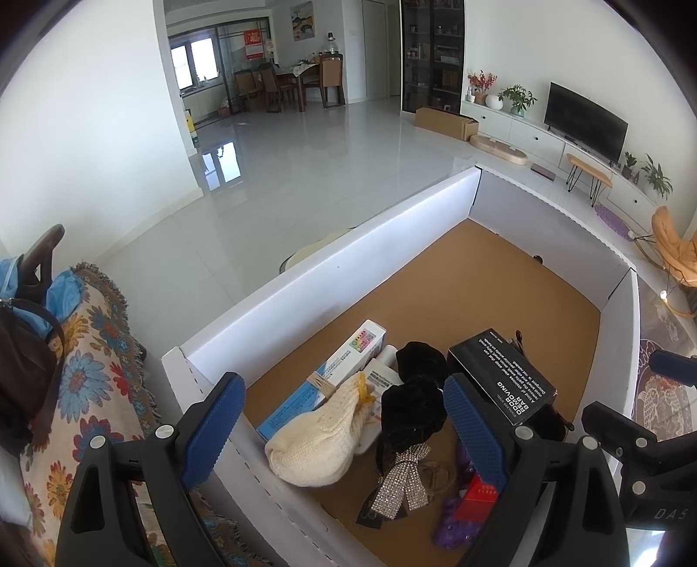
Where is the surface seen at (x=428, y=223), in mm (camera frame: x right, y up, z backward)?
(112, 103, -325)

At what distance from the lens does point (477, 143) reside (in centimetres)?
198.9

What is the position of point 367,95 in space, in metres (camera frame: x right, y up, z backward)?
(0.414, 3.393, -3.418)

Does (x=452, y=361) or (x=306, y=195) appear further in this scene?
(x=306, y=195)

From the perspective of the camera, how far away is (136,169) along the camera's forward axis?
1132 mm

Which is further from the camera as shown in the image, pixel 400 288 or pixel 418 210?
pixel 400 288

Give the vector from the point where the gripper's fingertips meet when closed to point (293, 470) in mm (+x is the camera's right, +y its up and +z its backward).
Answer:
(-32, -77, -23)

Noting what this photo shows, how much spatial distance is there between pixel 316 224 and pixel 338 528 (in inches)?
50.88

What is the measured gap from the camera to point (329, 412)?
0.614 ft

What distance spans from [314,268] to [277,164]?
2.01 m

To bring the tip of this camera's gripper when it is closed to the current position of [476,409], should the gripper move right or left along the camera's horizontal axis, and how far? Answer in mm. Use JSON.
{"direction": "right", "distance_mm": 47}

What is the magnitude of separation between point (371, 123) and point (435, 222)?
9.555ft

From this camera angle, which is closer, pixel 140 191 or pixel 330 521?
pixel 330 521

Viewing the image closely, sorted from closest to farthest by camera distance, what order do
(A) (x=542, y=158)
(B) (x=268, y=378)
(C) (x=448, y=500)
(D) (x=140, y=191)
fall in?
(C) (x=448, y=500), (B) (x=268, y=378), (D) (x=140, y=191), (A) (x=542, y=158)

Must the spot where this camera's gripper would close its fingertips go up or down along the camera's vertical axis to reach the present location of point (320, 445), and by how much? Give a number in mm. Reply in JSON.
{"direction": "down", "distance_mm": 60}

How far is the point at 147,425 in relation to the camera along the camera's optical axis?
469mm

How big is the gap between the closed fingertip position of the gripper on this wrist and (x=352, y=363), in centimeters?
9.8

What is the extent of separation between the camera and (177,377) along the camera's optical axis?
0.16m

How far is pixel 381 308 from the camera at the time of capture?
0.31 m

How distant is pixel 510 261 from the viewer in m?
0.35

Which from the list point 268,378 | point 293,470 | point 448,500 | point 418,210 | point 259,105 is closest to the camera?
point 293,470

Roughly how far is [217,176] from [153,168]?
2.192 feet

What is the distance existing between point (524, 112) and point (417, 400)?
3.09 metres

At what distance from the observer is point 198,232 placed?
1349 millimetres

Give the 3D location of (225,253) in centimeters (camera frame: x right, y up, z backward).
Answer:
(-56.6, 24.3, -120.9)

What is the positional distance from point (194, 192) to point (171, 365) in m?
1.82

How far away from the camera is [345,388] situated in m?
0.20
